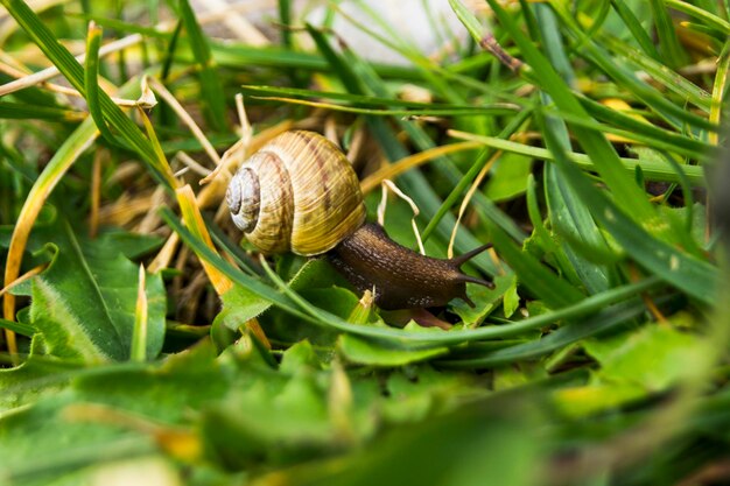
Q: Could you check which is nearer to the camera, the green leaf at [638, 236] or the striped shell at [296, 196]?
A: The green leaf
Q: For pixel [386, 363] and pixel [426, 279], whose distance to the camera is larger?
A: Pixel [426, 279]
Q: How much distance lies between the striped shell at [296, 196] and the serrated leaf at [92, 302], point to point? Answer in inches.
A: About 1.5 inches
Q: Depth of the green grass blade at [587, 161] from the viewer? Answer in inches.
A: About 6.5 inches
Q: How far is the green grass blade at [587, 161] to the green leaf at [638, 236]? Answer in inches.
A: About 1.1 inches
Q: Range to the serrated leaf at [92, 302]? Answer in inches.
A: About 7.0 inches
